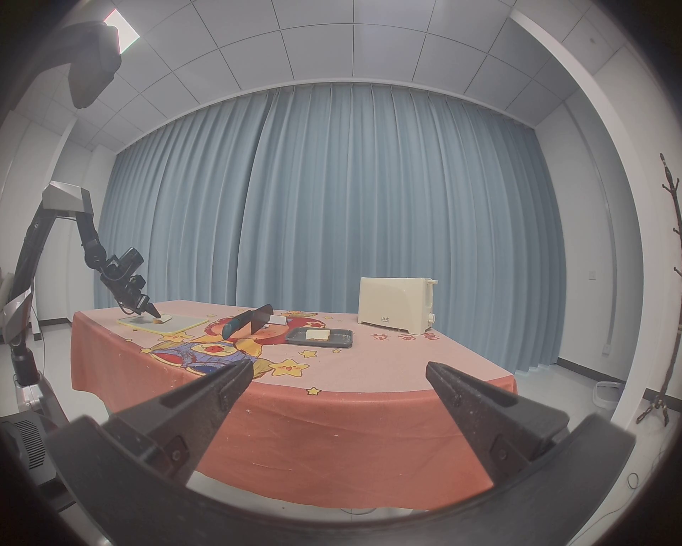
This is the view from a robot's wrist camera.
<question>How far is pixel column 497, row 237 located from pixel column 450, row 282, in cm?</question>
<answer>60.8 centimeters</answer>
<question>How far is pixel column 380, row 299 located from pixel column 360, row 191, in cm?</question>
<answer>102.2 centimeters</answer>
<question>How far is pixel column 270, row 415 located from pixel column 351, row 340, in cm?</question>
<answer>23.8 centimeters</answer>
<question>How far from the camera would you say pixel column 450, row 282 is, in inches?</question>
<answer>50.5 inches</answer>
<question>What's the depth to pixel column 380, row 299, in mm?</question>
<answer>563 millimeters</answer>
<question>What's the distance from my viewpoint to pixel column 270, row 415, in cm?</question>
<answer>19.8 centimeters</answer>
